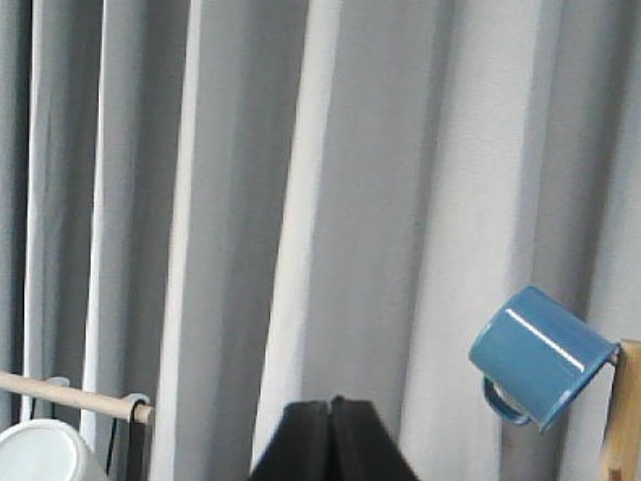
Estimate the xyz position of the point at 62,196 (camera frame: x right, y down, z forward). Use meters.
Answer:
(-0.250, -0.042, 0.778)

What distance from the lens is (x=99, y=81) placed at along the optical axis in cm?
76.6

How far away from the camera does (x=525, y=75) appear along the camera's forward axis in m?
0.608

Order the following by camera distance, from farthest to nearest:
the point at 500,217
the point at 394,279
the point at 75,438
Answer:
the point at 394,279 > the point at 500,217 > the point at 75,438

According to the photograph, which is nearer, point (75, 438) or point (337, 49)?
point (75, 438)

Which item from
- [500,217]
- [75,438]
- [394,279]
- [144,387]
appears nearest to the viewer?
[75,438]

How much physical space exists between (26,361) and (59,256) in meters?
0.113

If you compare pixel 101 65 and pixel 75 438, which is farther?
pixel 101 65

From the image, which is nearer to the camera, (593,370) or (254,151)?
(593,370)

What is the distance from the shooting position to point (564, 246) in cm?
64.8

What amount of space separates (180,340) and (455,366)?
0.252 m

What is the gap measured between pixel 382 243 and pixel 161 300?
0.224 m

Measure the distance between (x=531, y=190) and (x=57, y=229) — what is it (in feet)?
1.485

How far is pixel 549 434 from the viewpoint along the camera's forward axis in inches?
25.73

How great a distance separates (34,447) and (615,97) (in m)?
0.498

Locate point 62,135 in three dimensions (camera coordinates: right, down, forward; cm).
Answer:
(-24.4, -9.9, 76.4)

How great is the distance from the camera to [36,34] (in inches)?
28.83

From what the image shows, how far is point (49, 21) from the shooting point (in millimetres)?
733

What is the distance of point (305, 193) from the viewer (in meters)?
0.666

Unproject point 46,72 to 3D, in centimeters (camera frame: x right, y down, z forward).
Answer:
(-25.0, -15.3, 73.9)

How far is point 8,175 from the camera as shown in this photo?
2.579ft

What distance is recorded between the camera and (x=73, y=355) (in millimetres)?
801

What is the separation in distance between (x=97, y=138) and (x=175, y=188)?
8.8cm
